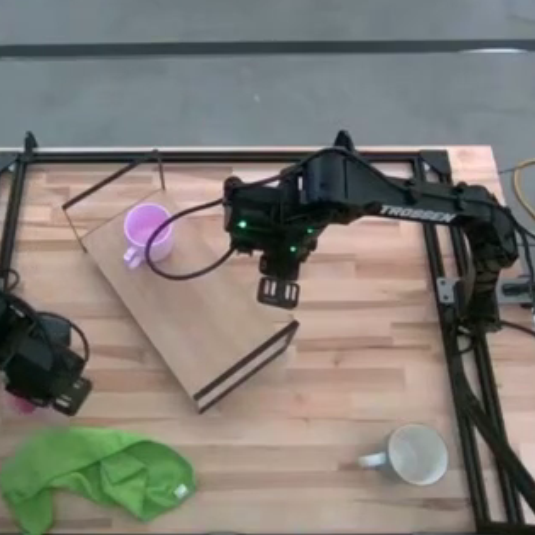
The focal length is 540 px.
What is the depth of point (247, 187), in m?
0.646
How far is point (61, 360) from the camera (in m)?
0.663
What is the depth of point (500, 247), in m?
0.654
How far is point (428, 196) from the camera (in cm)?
62.7
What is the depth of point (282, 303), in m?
0.732
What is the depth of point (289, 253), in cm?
74.2
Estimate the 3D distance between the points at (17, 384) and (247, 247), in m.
0.373
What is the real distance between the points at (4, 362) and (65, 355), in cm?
7.3
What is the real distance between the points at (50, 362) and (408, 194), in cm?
46.4
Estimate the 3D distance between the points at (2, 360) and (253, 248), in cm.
34.7
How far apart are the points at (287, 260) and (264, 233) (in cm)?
5.9
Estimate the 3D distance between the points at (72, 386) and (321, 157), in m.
0.458
